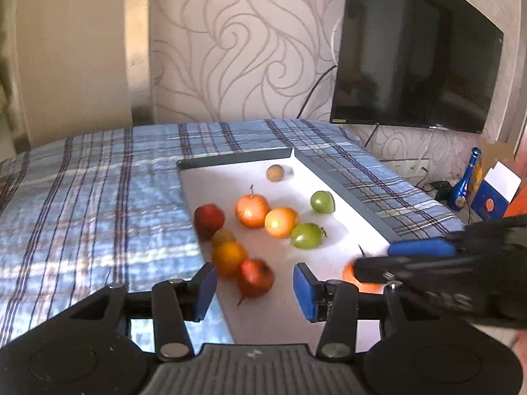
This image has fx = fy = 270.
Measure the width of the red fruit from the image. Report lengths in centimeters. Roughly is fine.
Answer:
3
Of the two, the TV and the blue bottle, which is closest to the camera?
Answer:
TV
